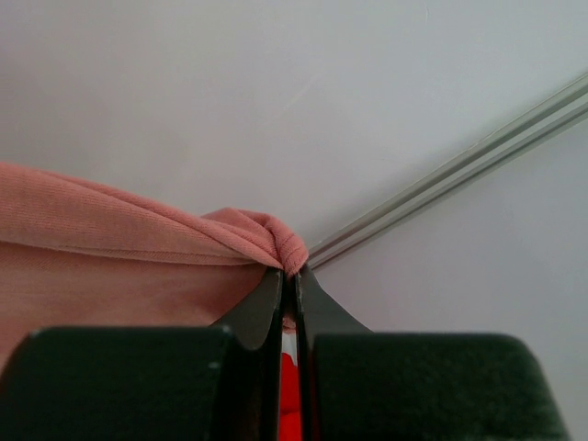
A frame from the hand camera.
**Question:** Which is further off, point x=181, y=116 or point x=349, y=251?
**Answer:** point x=349, y=251

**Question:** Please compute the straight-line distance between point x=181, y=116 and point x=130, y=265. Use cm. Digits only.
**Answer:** 23.5

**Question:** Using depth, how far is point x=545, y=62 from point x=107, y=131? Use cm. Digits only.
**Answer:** 44.9

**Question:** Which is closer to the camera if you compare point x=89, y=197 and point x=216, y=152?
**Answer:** point x=89, y=197

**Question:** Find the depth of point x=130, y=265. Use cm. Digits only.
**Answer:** 15.3

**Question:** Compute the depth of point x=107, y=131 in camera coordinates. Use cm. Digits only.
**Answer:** 35.2

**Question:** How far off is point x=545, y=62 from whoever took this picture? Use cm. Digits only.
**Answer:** 36.6

